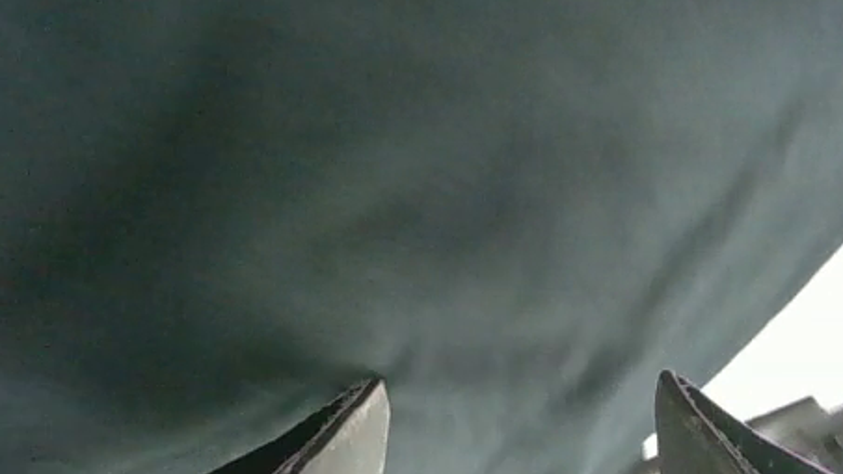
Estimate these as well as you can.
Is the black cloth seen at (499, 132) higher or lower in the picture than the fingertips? higher
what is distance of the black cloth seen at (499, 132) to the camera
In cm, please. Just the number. 12.5
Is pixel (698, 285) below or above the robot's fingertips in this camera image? above
